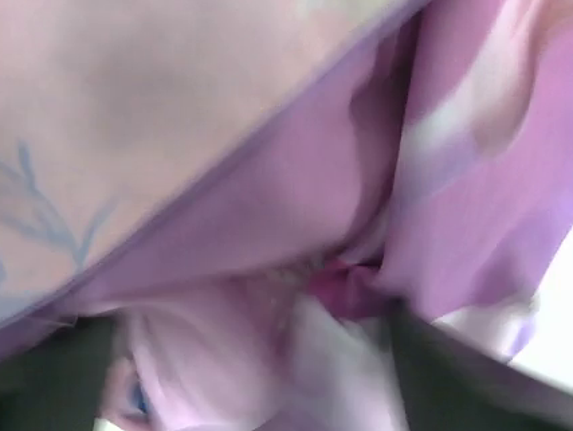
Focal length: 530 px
the surface at <538, 73> camera distance: 12.7 centimeters
the surface at <128, 128> depth: 10.4 centimeters
farther target (the surface at <46, 234>, the surface at <405, 371>): The surface at <405, 371>
estimated depth of the surface at <7, 246>: 10.4 centimeters
the surface at <128, 125> distance from viewpoint: 10.4 centimeters
viewer distance to the surface at <42, 132>: 10.2 centimeters
